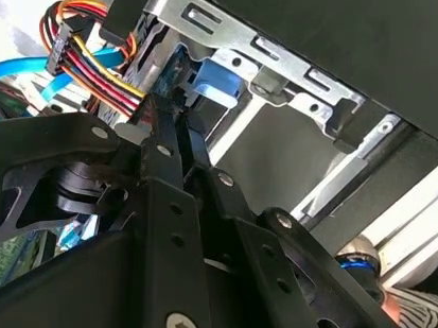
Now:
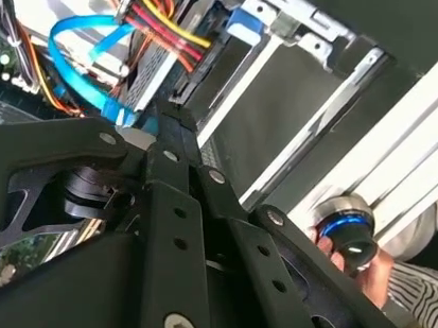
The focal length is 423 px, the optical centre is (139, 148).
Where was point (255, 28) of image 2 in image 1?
[231, 85]
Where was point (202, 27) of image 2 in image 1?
[163, 79]
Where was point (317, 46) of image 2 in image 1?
[314, 107]
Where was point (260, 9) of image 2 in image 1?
[237, 61]
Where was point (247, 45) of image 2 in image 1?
[222, 107]
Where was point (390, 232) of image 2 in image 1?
[397, 274]
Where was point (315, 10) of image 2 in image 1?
[309, 67]
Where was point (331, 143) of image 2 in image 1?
[331, 229]
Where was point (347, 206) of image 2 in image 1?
[350, 249]
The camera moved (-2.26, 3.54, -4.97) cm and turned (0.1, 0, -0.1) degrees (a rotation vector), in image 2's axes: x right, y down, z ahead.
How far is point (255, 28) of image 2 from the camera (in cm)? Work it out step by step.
Match in image 1: (231, 85)
Lens distortion: small
With the camera's turn undone = (231, 85) rotated by (-0.1, 0, 0.1) degrees = (231, 86)
Parallax in y = 86 − 28 = 58 px
Pixels from centre = 86 − 148 = -62 px
Depth = (focal length × move down − pixels from centre × move ahead) ÷ parallax = (423 × 3.54 − (-62) × (-4.97)) ÷ 58 = (1497.42 − 308.14) ÷ 58 = 1189.28 ÷ 58 = 20.5 cm
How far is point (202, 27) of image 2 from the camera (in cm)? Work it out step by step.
Match in image 1: (163, 79)
Lens distortion: small
With the camera's turn undone = (163, 79) rotated by (-0.1, 0, 0.1) degrees = (163, 80)
Parallax in y = 80 − 27 = 53 px
Pixels from centre = 80 − 148 = -68 px
Depth = (focal length × move down − pixels from centre × move ahead) ÷ parallax = (423 × 3.54 − (-68) × (-4.97)) ÷ 53 = (1497.42 − 337.96) ÷ 53 = 1159.46 ÷ 53 = 21.9 cm
